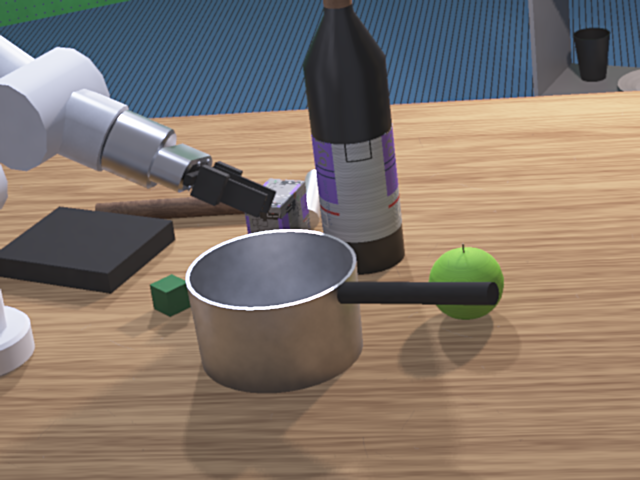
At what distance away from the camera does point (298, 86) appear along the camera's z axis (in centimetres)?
454.8

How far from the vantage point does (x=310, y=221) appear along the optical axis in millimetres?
2000

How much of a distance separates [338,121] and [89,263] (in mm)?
336

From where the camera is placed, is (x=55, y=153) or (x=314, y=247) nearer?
(x=55, y=153)

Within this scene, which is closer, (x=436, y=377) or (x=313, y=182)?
(x=436, y=377)

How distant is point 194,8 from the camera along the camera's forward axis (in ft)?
17.193

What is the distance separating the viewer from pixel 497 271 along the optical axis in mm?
1746

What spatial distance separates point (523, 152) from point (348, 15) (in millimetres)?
428

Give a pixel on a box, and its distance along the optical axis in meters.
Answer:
[85,249], 1.961 meters

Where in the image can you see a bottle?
(354,139)

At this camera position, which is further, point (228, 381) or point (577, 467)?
point (228, 381)

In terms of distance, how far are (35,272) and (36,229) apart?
0.294 ft

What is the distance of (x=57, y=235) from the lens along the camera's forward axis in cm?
200.4

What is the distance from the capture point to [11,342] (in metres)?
1.767

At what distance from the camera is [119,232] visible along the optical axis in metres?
1.992

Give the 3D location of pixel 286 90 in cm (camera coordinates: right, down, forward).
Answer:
(-8.8, -39.1, 453.1)

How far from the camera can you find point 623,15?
476.2 cm

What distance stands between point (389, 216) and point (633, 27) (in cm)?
295.4

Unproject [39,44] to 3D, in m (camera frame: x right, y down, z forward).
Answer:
(-0.826, -0.576, 5.096)
